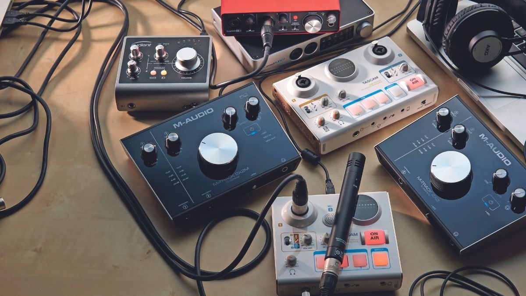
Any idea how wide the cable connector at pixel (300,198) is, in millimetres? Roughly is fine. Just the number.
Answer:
19
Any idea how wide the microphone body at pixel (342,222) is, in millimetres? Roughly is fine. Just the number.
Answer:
19
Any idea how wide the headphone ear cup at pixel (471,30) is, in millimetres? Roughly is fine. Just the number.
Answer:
95
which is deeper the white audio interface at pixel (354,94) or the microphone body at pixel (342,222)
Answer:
white audio interface
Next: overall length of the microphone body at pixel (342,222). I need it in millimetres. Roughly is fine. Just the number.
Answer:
169
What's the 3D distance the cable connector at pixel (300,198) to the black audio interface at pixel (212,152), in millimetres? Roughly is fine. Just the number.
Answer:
144
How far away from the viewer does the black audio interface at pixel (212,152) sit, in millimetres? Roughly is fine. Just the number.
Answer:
1128
